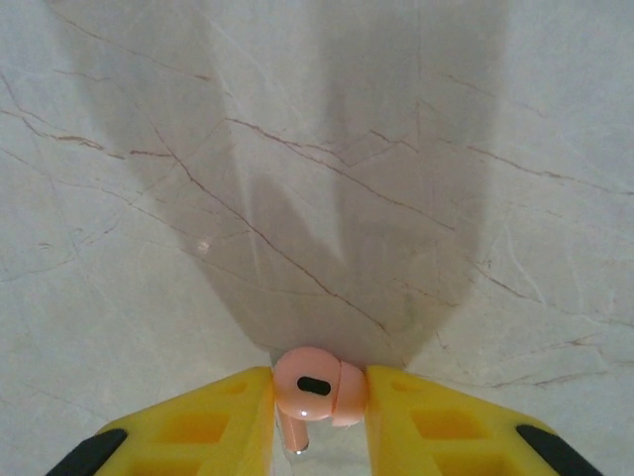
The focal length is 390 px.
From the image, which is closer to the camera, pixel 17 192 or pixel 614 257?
pixel 614 257

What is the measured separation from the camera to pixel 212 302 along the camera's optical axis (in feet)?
0.307

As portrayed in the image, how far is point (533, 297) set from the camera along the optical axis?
78 mm

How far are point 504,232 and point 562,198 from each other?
0.037 ft

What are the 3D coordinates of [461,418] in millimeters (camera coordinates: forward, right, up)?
(69, 27, -32)

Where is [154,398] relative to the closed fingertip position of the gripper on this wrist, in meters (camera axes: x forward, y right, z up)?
(0.017, -0.046, -0.010)

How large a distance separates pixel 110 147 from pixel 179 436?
6.1cm

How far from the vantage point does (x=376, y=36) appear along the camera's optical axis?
0.219 ft

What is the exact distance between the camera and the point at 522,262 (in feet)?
0.248

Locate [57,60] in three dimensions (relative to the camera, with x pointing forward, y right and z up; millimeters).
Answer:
(79, -52, 37)

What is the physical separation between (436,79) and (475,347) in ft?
0.183

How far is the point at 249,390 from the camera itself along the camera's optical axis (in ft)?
0.253

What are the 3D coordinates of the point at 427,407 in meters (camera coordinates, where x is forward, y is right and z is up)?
(0.070, 0.021, -0.030)

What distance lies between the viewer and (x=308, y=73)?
7.1 centimetres

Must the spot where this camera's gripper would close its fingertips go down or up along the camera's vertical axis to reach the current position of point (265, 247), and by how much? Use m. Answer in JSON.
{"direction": "up", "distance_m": 0.033}

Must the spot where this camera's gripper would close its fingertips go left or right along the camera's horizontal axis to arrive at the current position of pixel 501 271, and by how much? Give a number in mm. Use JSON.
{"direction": "right", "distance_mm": 36}

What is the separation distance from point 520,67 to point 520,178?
0.061ft

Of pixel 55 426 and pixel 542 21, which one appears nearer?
pixel 542 21

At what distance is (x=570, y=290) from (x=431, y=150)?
39mm

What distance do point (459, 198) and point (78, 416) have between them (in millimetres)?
126

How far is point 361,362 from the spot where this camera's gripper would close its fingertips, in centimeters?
1.2

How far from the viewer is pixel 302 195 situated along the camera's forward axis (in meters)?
0.080

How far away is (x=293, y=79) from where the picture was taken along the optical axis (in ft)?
0.236

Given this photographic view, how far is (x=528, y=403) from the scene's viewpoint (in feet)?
0.284

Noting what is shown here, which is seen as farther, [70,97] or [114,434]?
[70,97]

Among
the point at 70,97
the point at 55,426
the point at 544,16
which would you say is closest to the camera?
the point at 544,16

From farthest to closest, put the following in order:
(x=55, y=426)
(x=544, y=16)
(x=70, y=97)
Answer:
1. (x=55, y=426)
2. (x=70, y=97)
3. (x=544, y=16)
